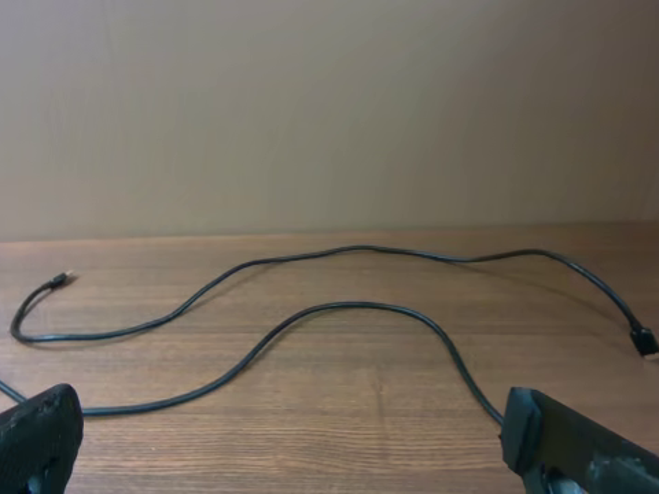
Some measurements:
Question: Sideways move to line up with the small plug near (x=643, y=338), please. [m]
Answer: 0.287 m right

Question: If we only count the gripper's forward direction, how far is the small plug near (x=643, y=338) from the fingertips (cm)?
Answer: 23.4 cm

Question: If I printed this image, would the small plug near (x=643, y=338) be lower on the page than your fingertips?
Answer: no

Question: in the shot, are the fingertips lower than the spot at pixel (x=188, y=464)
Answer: no

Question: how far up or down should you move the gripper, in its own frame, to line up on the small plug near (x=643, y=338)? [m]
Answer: 0.152 m down

